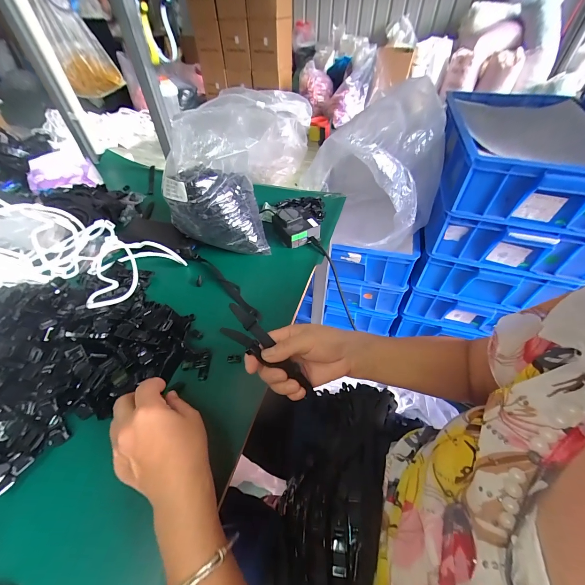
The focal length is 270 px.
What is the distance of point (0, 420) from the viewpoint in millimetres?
293

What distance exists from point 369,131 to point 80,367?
984 mm

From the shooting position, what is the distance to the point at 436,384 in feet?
1.131

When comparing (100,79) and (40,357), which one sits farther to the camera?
(100,79)

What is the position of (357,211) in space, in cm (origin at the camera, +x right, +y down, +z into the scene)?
(23.8, -29.6, 99.9)

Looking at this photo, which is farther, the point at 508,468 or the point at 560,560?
the point at 508,468

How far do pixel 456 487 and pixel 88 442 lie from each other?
1.236 feet

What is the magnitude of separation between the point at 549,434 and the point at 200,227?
0.480 m

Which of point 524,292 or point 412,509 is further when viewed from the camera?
point 524,292

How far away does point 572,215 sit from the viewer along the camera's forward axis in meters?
0.610

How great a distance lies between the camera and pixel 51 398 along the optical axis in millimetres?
311

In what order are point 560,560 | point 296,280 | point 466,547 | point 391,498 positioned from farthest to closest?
point 296,280
point 391,498
point 466,547
point 560,560

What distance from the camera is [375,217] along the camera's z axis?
102.4cm

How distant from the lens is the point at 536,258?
696mm

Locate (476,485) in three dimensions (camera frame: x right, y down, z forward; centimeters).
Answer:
(14.4, 15.0, 21.3)

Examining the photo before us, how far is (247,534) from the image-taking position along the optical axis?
0.363m

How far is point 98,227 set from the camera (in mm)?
516

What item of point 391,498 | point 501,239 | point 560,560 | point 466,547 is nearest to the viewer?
point 560,560

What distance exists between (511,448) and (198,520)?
0.802 ft

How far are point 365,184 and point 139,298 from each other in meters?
1.013

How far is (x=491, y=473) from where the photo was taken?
8.23 inches

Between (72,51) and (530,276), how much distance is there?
1299mm

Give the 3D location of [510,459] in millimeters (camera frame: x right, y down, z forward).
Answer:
(162, 124, 203)
